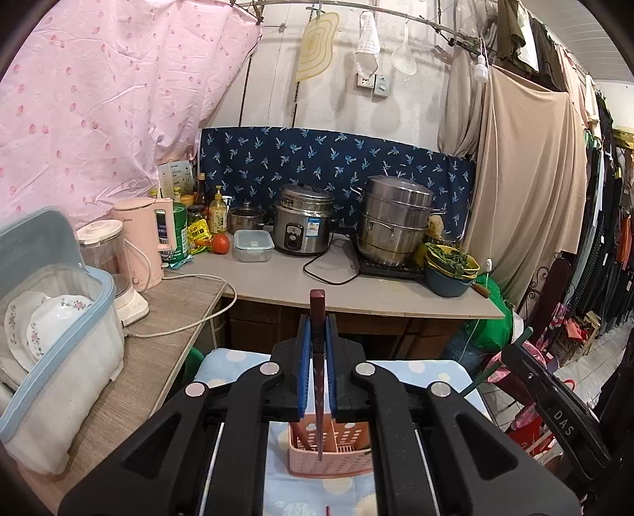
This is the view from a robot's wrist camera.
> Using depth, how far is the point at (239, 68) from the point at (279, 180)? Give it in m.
around 0.679 metres
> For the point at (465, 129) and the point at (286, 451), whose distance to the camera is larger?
the point at (465, 129)
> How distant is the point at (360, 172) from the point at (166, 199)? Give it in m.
around 0.869 metres
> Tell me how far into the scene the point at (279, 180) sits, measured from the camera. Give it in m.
around 1.146 metres
